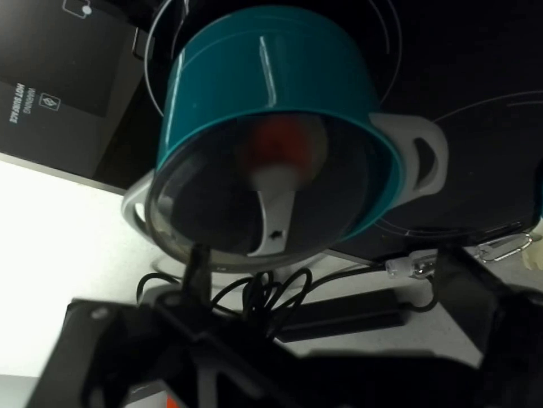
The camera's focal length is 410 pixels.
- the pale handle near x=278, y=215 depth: 0.186 metres
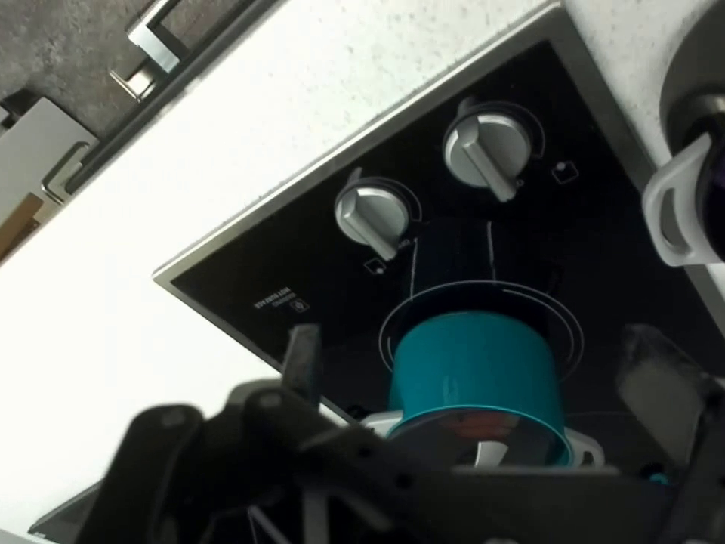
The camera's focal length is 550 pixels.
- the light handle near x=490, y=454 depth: 0.328 metres
